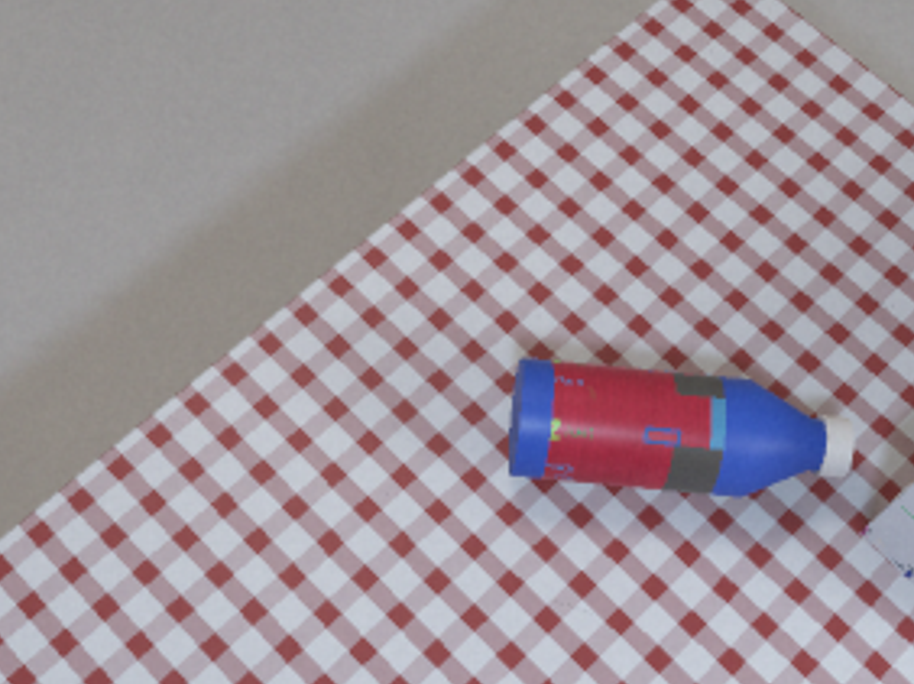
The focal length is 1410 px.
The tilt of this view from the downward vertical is 25°.
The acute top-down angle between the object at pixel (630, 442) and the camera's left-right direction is 4°.
